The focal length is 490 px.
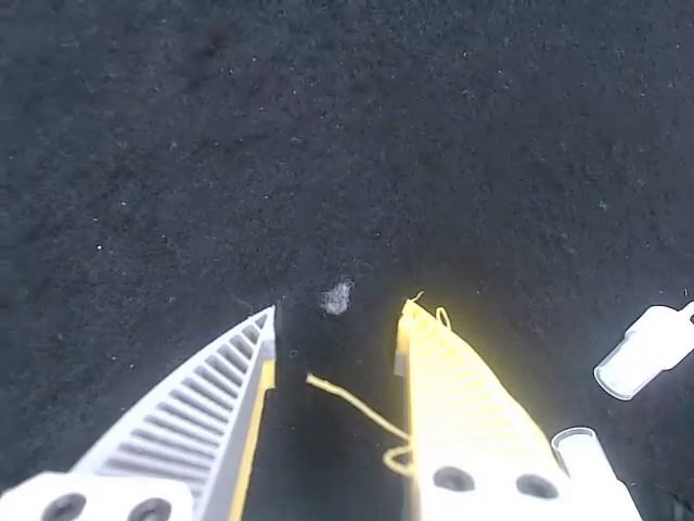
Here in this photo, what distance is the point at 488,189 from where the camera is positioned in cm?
19.3

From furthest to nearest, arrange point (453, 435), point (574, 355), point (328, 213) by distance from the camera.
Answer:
point (574, 355) > point (328, 213) > point (453, 435)

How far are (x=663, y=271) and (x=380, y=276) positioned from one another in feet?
0.451

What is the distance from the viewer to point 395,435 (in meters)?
0.174

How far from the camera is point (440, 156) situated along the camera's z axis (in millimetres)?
186

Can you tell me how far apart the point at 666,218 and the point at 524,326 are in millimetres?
92

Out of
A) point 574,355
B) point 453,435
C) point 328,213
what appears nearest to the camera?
point 453,435

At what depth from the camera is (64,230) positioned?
143 millimetres

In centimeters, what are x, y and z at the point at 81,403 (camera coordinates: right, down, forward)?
(-7.2, 4.3, 14.1)

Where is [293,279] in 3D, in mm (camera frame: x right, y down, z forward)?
(-14, 9, 164)

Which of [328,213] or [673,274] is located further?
[673,274]

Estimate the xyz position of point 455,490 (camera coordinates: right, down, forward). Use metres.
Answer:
(0.019, 0.037, 0.077)

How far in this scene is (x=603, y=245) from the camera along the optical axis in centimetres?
21.0

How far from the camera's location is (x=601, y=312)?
0.207 m

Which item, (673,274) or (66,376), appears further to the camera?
(673,274)

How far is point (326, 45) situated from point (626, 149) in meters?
0.141

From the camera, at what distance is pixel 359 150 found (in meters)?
0.175

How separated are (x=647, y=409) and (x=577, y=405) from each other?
0.128 feet

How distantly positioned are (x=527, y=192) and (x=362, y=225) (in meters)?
0.073

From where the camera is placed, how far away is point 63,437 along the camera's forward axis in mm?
139

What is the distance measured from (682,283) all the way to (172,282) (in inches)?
8.64

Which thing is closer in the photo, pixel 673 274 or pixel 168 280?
pixel 168 280

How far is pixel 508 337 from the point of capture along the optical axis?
192mm
